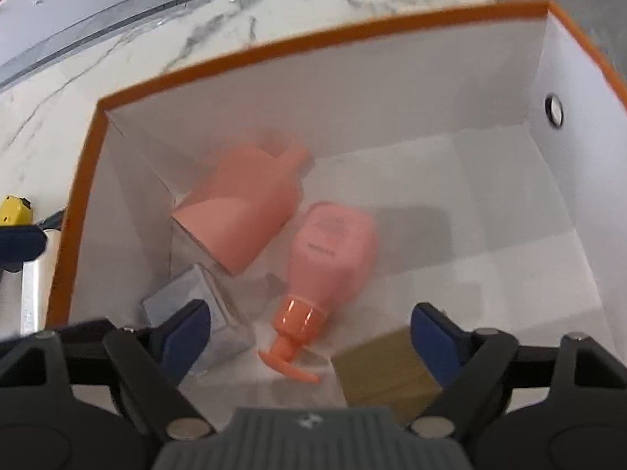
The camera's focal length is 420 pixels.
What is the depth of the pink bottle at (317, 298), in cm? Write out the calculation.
True size ≈ 10.0 cm
Endpoints: (291, 377), (348, 208)
Apparent size = √((348 - 291)² + (377 - 208)²) = 178 px
Distance = focal length · true size / apparent size = 420 · 10.0 / 178 = 23.6 cm
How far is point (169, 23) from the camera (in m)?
0.481
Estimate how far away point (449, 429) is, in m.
0.061
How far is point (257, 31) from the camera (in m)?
0.420
